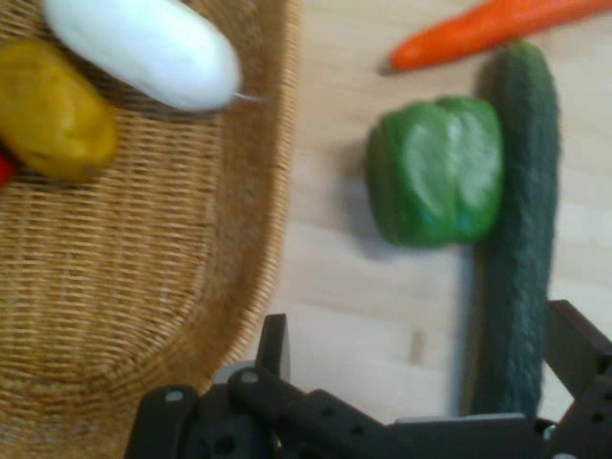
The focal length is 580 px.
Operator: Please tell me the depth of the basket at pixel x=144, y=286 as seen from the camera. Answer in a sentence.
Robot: By my estimate, the basket at pixel x=144, y=286 is 339 millimeters from the camera.
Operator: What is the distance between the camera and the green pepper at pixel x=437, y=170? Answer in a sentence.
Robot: The scene depth at the green pepper at pixel x=437, y=170 is 304 millimeters.
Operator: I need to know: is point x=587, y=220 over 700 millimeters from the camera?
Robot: no
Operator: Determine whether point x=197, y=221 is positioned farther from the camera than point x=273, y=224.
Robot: yes
